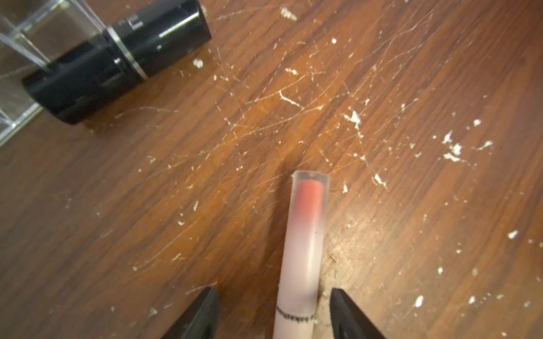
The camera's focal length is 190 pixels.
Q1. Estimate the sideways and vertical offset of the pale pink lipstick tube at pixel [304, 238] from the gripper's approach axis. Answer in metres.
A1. Shift 0.015 m to the right and 0.025 m up.

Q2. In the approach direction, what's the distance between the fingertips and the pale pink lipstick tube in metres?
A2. Still 0.008 m.

